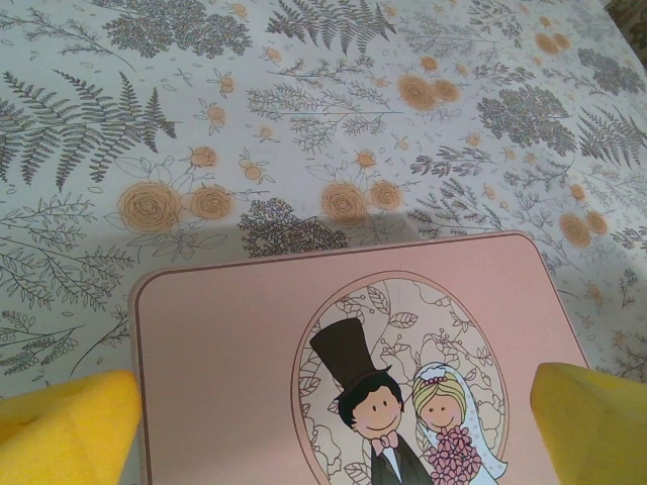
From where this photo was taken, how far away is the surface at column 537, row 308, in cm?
It's 23.7 cm away.

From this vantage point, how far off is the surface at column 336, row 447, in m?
0.168 m.

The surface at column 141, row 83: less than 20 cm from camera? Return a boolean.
false

